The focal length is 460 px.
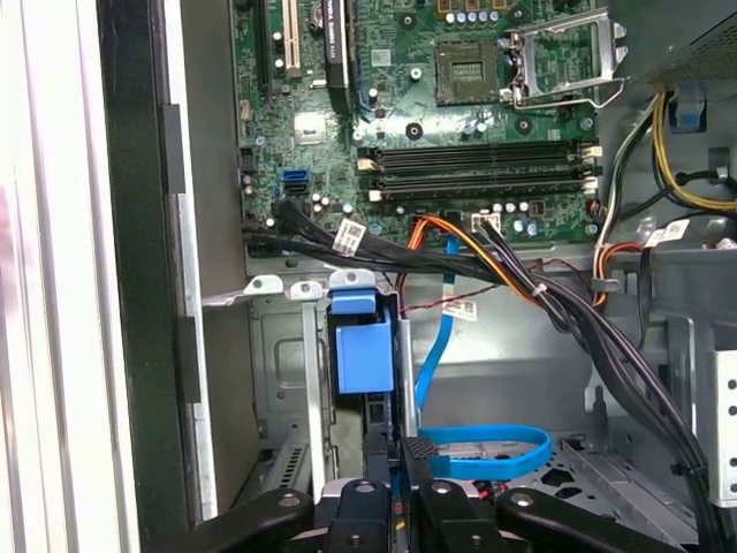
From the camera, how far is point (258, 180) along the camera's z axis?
0.313 metres

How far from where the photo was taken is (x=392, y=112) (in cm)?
31.2

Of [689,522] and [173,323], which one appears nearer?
[173,323]

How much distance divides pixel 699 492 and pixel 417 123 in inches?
10.06

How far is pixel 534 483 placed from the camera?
28.4cm

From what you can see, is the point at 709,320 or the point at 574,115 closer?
the point at 709,320

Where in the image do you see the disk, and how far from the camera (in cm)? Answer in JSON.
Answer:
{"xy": [364, 358], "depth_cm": 17.6}

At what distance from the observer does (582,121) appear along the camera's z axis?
31.1 cm

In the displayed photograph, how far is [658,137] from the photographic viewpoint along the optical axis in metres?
0.290

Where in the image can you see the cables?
(445, 331)

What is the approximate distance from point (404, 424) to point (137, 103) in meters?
0.157

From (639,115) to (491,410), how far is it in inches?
9.25

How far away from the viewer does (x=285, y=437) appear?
33.1 cm

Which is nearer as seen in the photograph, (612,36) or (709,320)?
(709,320)

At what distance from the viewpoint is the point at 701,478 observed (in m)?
0.199

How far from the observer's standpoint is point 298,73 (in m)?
0.302

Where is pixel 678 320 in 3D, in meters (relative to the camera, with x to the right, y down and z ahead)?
(0.189, 0.024, 0.273)

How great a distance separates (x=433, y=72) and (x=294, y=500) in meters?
0.289

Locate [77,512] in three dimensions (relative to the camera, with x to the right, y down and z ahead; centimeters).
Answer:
(-10.2, 8.2, 16.0)
